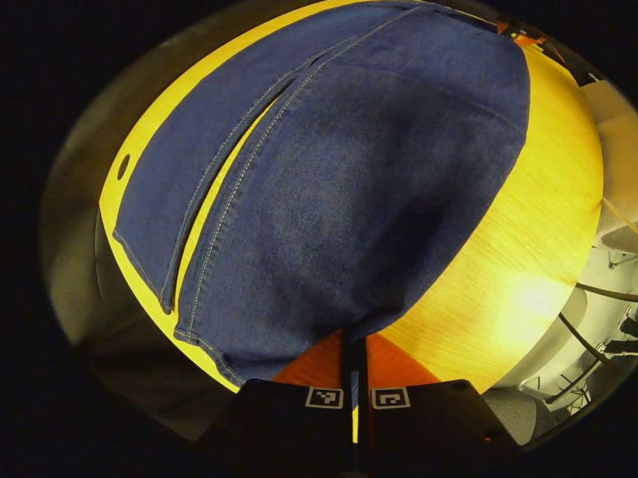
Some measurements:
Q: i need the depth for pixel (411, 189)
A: 11.5 cm
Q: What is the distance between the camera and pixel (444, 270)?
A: 11.1 cm
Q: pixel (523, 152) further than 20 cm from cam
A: no
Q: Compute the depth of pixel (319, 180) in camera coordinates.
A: 12.9 cm
